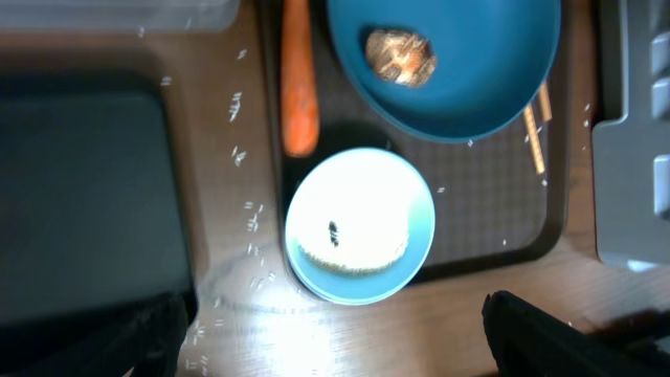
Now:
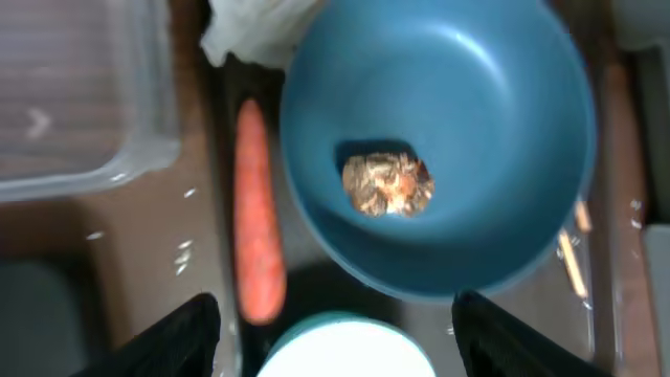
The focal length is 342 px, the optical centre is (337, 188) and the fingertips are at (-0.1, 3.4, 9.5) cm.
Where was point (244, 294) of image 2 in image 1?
[287, 131]
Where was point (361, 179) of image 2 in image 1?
[382, 46]
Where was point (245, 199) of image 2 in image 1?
[291, 55]
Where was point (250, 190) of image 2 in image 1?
[296, 48]
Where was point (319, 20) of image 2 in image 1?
out of view
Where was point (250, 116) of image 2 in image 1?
out of view
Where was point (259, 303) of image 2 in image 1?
[299, 137]
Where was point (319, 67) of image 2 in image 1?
out of view
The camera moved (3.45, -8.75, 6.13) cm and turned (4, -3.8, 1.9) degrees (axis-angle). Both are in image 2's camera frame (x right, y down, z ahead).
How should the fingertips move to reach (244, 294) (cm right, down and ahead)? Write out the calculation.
Match in image 1: (287, 131)
Lens distortion: small
Without the rotation = (287, 131) rotated by (-4, 3.8, -1.9) degrees = (309, 157)
Disparity in y = 157 - 294 = -137 px
Pixels from centre = 157 - 188 = -31 px
Depth = (focal length * move down - pixels from centre * move ahead) / disparity = (342 * (-8.75) - (-31) * 6.13) / (-137) = (-2992.5 - (-190.03)) / (-137) = -2802.47 / (-137) = 20.5 cm
Right of the camera = (x - centre x) * depth / focal length = (244 - 337) * 20.5 / 342 = -5.6 cm
Down from the camera = (y - centre y) * depth / focal length = (294 - 188) * 20.5 / 342 = 6.4 cm
Offset = (right, down, depth) - fingertips = (-5.6, 6.4, 20.5) - (-0.1, 3.4, 9.5) = (-5.5, 3.0, 11.0) cm
If I closed now, would that point be between the fingertips? no
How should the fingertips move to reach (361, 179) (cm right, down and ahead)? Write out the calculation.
Match in image 1: (382, 46)
Lens distortion: small
Without the rotation = (382, 46) rotated by (-4, 3.8, -1.9) degrees = (400, 70)
Disparity in y = 70 - 179 = -109 px
Pixels from centre = 70 - 188 = -118 px
Depth = (focal length * move down - pixels from centre * move ahead) / disparity = (342 * (-8.75) - (-118) * 6.13) / (-109) = (-2992.5 - (-723.34)) / (-109) = -2269.16 / (-109) = 20.8 cm
Right of the camera = (x - centre x) * depth / focal length = (361 - 337) * 20.8 / 342 = 1.5 cm
Down from the camera = (y - centre y) * depth / focal length = (179 - 188) * 20.8 / 342 = -0.5 cm
Offset = (right, down, depth) - fingertips = (1.5, -0.5, 20.8) - (-0.1, 3.4, 9.5) = (1.6, -3.9, 11.3) cm
If I closed now, would that point be between the fingertips? no
